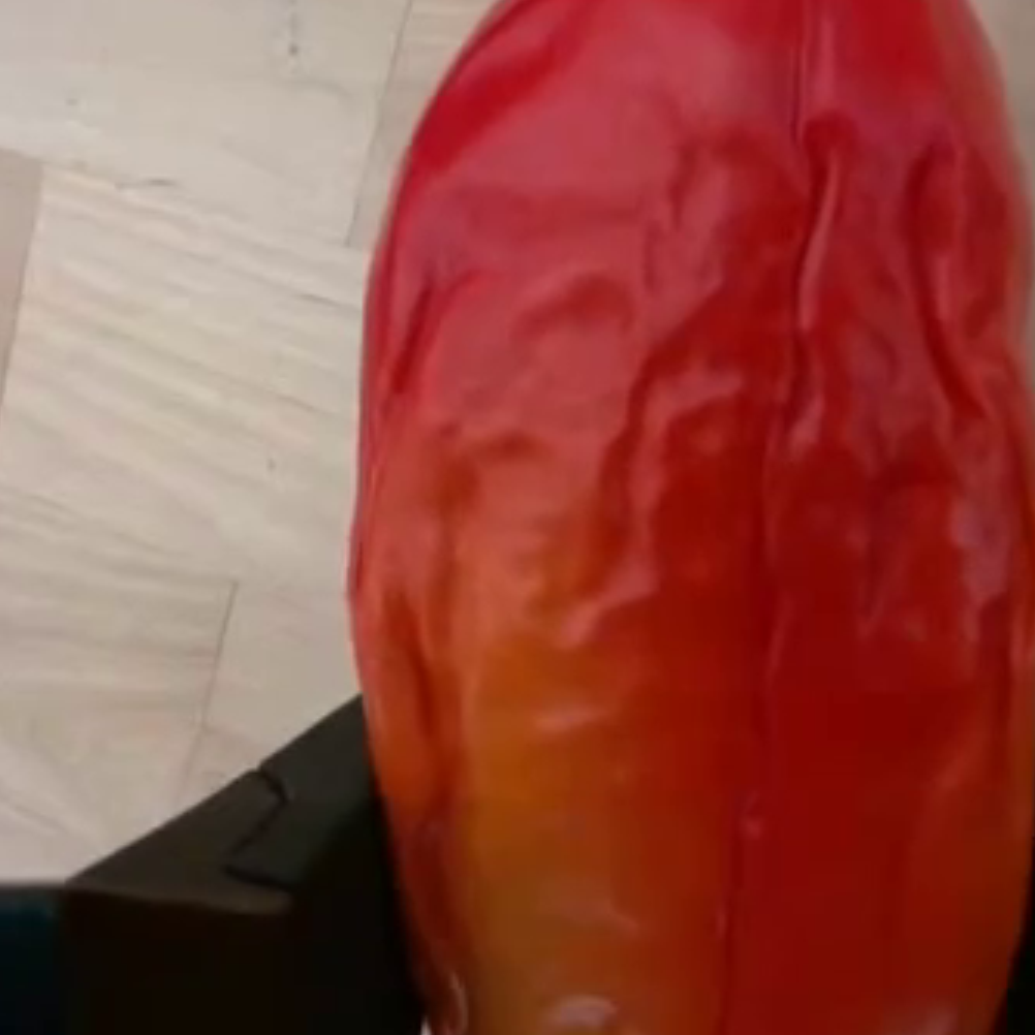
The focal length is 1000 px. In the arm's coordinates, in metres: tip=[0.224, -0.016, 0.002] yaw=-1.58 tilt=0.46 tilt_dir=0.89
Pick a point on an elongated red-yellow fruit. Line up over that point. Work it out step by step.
Elongated red-yellow fruit: pixel (701, 584)
Going straight down, the gripper lands at: (662, 678)
Error right in the picture ≈ 0.015 m
Error up in the picture ≈ 0.017 m
Picture right, in the arm's axes = (cos(yaw), sin(yaw)) = (cos(-1.58), sin(-1.58)) = (-0.009, -1.000)
Picture up, in the arm's axes = (-sin(yaw), cos(yaw)) = (1.000, -0.009)
Move = error right × picture right + error up × picture up = 0.015 × (-0.009, -1.000) + 0.017 × (1.000, -0.009) = (0.017, -0.015) m
New position = tip + move = (0.224, -0.016) + (0.017, -0.015) = (0.241, -0.031) m
Distance to move = √(0.017² + (-0.015)²) = 0.023 m
Lined up already (within 0.02 m)? 0.023 ≥ 0.02, so no
